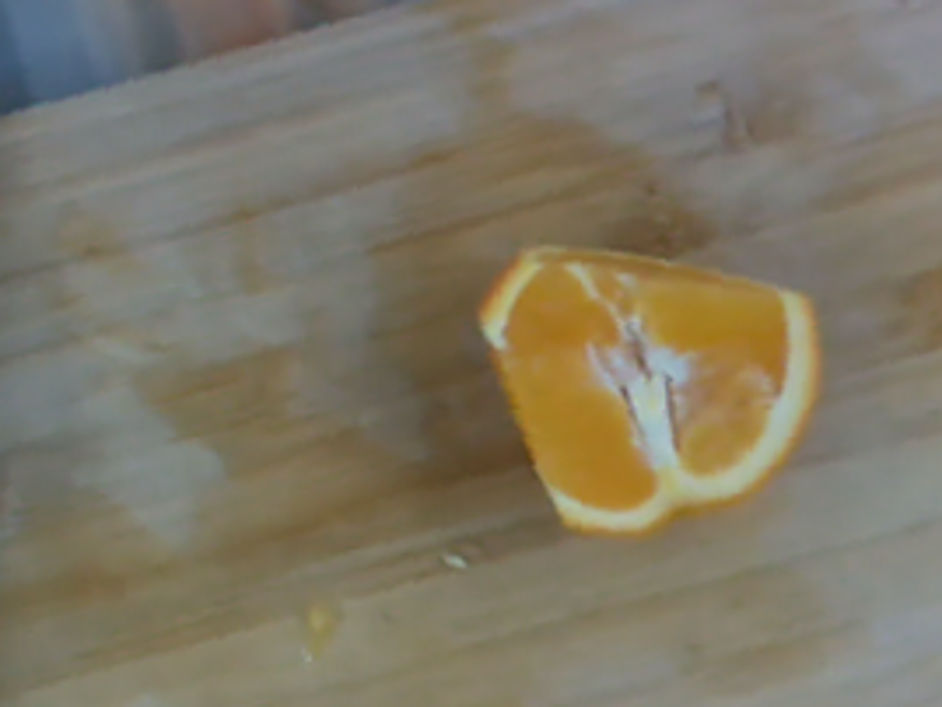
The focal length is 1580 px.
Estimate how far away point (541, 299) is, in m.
0.344
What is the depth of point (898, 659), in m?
0.391
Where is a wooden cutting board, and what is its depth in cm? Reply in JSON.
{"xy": [845, 96], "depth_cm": 38.8}
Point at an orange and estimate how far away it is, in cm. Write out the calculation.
Pixel: (653, 351)
Endpoints: (506, 392), (817, 392)
Size in the image = 817 - 506 = 311 px
Real size ~ 7.2 cm
Depth = focal length * real size / size in the image = 1580 * 7.2 / 311 = 36.6 cm
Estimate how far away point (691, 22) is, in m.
0.387
